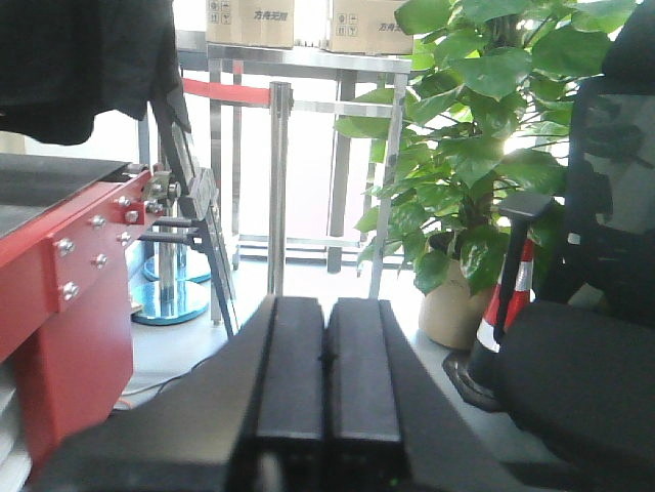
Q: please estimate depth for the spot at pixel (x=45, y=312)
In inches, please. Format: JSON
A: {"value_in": 21.0}
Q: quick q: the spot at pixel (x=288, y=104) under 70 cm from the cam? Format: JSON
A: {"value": false}
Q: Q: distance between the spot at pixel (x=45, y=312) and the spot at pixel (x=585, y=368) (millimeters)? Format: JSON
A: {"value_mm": 874}
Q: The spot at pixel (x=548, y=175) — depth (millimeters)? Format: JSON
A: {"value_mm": 1311}
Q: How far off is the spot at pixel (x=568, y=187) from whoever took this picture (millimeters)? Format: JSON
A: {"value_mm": 1152}
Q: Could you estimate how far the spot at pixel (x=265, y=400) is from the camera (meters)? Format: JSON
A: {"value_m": 0.078}
